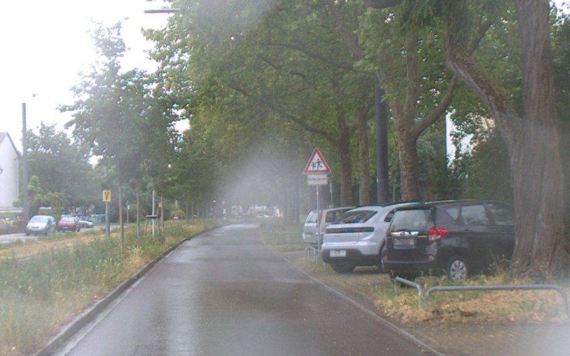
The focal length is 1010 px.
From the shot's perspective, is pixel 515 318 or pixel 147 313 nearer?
pixel 515 318

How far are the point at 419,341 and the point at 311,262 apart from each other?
16861 millimetres

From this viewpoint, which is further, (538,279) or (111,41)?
(111,41)

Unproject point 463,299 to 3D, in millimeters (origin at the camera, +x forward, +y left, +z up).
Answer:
(15231, -2665, -1738)

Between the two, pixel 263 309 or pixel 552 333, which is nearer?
pixel 552 333

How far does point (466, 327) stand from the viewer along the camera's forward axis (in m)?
13.0

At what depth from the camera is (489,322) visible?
43.5ft

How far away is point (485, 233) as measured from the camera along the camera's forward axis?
63.8ft

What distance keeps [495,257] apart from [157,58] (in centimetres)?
3285

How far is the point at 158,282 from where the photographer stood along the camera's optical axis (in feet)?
73.6

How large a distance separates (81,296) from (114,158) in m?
16.4

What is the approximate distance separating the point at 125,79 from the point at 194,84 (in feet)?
27.8

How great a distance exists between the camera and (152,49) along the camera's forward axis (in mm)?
47457

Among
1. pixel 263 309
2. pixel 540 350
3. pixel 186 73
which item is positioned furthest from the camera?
pixel 186 73

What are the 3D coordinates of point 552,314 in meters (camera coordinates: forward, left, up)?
(13.09, -3.42, -1.68)

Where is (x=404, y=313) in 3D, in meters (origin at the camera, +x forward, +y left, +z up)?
(14.64, -1.72, -1.86)

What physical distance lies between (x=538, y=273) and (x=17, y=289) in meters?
8.08

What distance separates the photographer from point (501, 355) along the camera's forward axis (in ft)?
34.7

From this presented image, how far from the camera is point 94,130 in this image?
30.3 meters

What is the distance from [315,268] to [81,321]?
14.0 metres

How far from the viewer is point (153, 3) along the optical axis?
29.0 metres

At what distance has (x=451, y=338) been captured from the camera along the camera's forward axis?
12.0 m

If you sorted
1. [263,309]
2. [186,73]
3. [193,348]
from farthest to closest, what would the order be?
[186,73], [263,309], [193,348]
